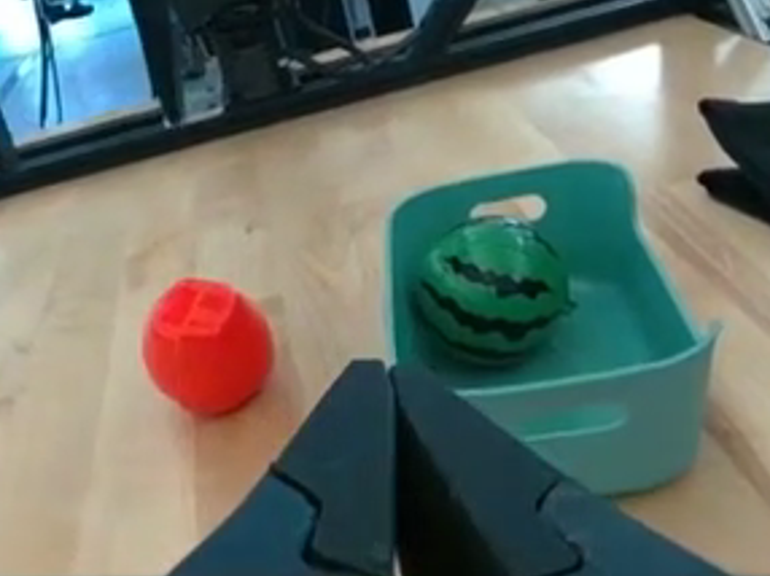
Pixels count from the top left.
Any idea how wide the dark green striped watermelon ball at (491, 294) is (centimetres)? 5.8 cm.
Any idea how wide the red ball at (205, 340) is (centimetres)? 5.7 cm.
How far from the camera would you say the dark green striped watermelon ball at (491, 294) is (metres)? 0.339 m.
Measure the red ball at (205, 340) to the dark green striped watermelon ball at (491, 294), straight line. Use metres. 0.117 m.
